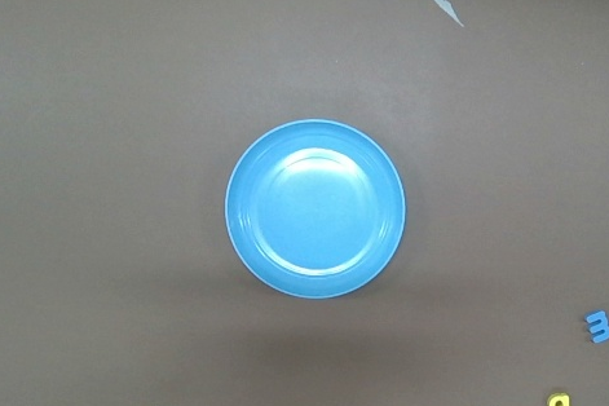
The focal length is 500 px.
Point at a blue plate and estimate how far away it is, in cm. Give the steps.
Location: (314, 201)
Edge pixels: (225, 208), (404, 208)
Apparent span = 404 − 225 = 179 px
Physical span ≈ 19.6 cm
Depth = focal length × physical span / apparent span = 500 × 19.6 / 179 = 54.7 cm
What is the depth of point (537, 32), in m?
0.564
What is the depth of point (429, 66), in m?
0.562
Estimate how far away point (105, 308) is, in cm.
57.5
